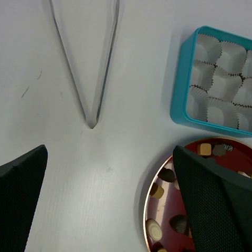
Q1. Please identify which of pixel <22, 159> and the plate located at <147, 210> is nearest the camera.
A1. Should be pixel <22, 159>.

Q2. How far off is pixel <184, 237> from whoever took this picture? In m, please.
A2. Close to 0.400 meters.

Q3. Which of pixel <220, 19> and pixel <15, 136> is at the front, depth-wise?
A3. That's pixel <15, 136>.

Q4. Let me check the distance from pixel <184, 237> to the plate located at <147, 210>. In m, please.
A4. Approximately 0.091 meters.

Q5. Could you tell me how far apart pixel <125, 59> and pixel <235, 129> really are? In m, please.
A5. The distance is about 0.246 meters.

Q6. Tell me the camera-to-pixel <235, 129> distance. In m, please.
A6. Looks like 0.386 meters.

